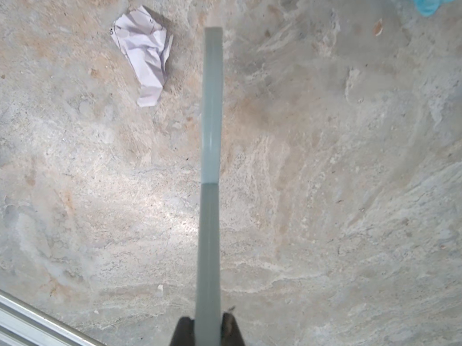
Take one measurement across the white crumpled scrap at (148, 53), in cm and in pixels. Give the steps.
True size ~ 6.9 cm
Edges: (131, 9), (162, 89)
Size in pixels = sqrt((162 - 131)**2 + (89 - 9)**2) = 86 px
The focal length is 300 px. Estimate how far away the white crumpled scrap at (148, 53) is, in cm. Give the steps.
Depth = focal length * true size / size in pixels = 300 * 6.9 / 86 = 24.1 cm
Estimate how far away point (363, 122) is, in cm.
26.1
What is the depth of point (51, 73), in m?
0.27
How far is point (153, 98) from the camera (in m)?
0.24
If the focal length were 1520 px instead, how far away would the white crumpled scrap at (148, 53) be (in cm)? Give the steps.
Depth = focal length * true size / size in pixels = 1520 * 6.9 / 86 = 122.0 cm
